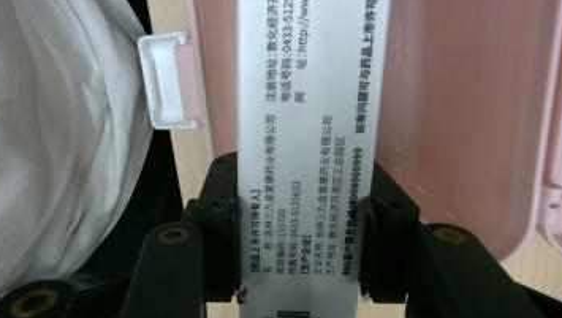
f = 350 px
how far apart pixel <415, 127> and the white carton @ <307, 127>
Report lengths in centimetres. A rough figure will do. Around 24 centimetres, point to point.
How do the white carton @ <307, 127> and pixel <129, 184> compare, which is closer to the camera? The white carton @ <307, 127>.
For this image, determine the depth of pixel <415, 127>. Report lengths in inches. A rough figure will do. 11 inches from the camera.
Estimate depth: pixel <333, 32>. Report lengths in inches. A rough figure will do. Depth: 3 inches.
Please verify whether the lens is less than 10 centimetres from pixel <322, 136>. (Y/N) Y
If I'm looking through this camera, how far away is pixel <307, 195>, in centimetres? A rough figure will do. Looks like 8 centimetres.
